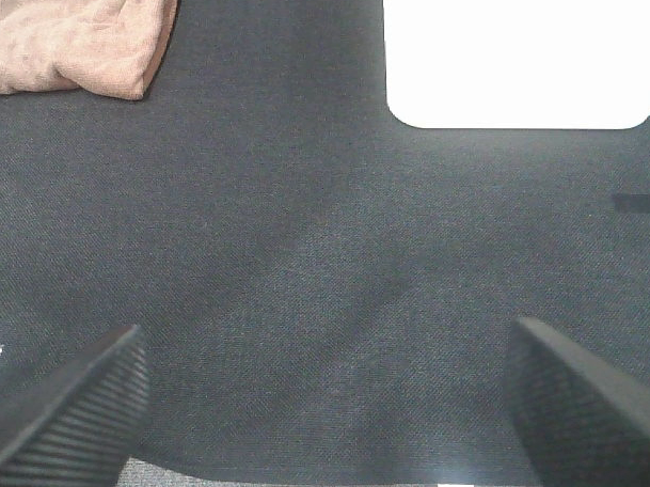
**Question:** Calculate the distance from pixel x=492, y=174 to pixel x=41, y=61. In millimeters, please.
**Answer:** approx. 392 mm

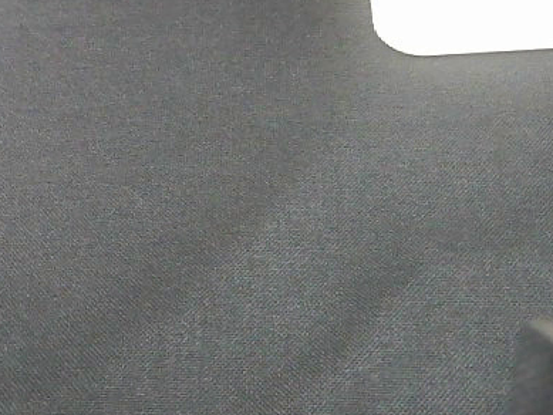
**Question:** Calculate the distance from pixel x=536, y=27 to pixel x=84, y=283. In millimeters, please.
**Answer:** approx. 300 mm

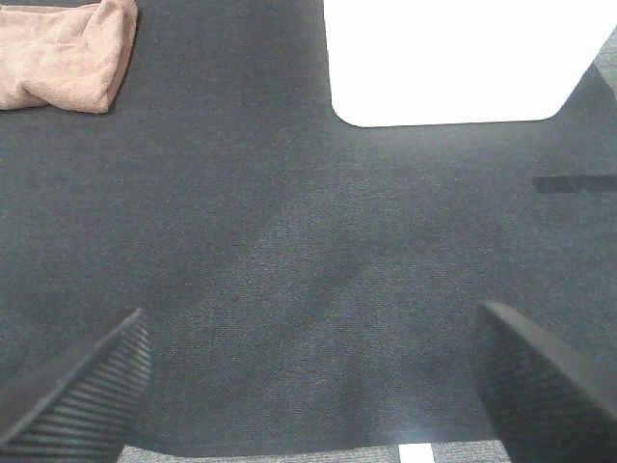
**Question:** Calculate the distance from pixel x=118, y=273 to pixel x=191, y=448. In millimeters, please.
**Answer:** approx. 139 mm

